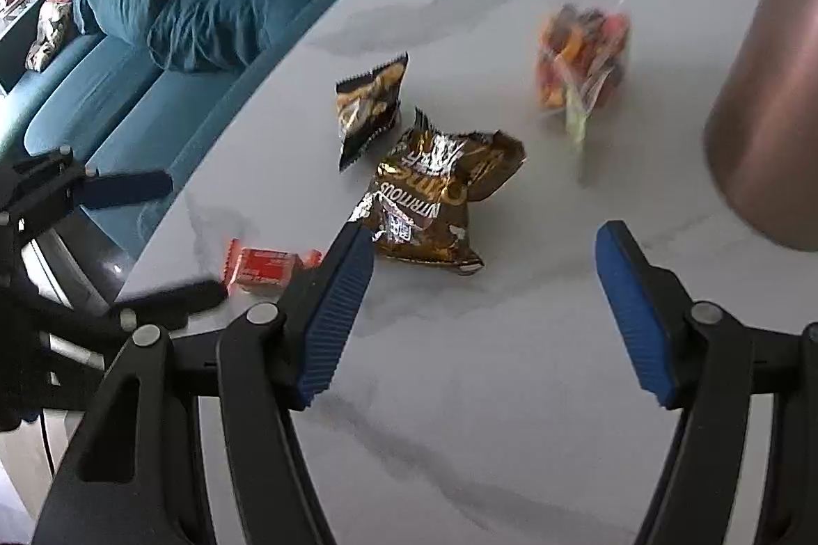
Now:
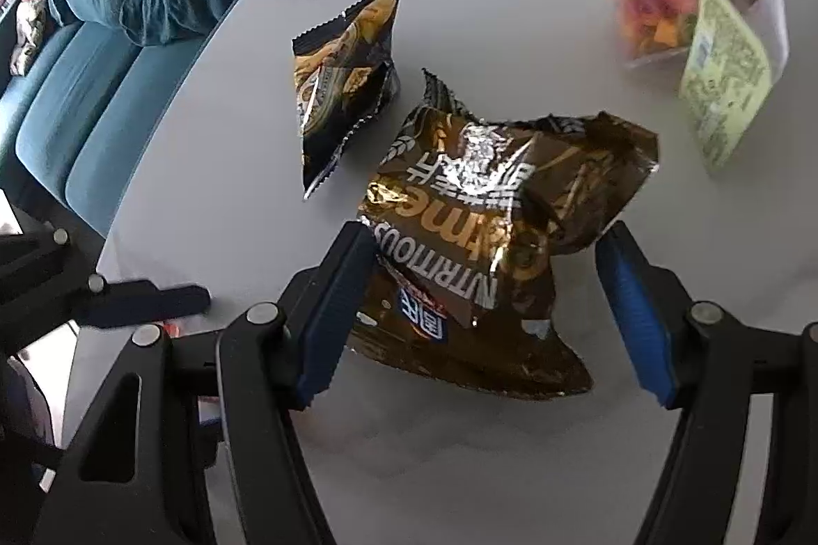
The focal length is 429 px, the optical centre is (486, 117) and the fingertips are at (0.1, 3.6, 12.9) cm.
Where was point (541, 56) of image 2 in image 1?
[488, 107]
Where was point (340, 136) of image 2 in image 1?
[367, 136]
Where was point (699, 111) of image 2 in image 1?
[572, 143]
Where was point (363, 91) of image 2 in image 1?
[382, 115]
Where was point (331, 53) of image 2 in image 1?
[366, 92]
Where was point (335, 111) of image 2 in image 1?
[366, 123]
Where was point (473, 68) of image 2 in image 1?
[450, 110]
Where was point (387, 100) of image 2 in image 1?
[394, 124]
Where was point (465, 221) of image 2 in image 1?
[429, 182]
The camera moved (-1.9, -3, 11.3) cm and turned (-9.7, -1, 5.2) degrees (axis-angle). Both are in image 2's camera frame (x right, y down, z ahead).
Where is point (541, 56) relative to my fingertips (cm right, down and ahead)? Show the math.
Same point in image 1: (488, 107)
Lens distortion: small
Without the rotation = (488, 107) rotated by (9.7, 1, -5.2) degrees = (491, 33)
Shift in x = 491 - 541 = -50 px
Pixels from centre = 491 - 486 = 5 px
Depth = (focal length * move right - pixels from centre * move ahead) / shift = (429 * (-1.9) - 5 * 11.3) / (-50) = (-815.1 - 56.5) / (-50) = -871.6 / (-50) = 17.4 cm
Right of the camera = (x - centre x) * depth / focal length = (541 - 486) * 17.4 / 429 = 2.2 cm
Down from the camera = (y - centre y) * depth / focal length = (56 - 117) * 17.4 / 429 = -2.5 cm
From the fingertips = (right, down, depth) - fingertips = (2.2, -2.5, 17.4) - (0.1, 3.6, 12.9) = (2.1, -6.1, 4.5) cm
Would the fingertips close on that exact spot? no
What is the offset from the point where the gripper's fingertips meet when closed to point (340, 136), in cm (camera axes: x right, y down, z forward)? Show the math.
Same point in image 1: (367, 136)
Lens distortion: small
Without the rotation = (367, 136) rotated by (9.7, 1, -5.2) degrees = (373, 74)
Shift in y = 74 - 136 = -62 px
Pixels from centre = 74 - 117 = -43 px
Depth = (focal length * move down - pixels from centre * move ahead) / shift = (429 * (-3) - (-43) * 11.3) / (-62) = (-1287 - (-485.9)) / (-62) = -801.1 / (-62) = 12.9 cm
Right of the camera ~ -4.6 cm
Down from the camera ~ 0.6 cm
From the fingertips = (right, down, depth) - fingertips = (-4.6, 0.6, 12.9) - (0.1, 3.6, 12.9) = (-4.7, -3.0, 0.0) cm
Would the fingertips close on that exact spot? no
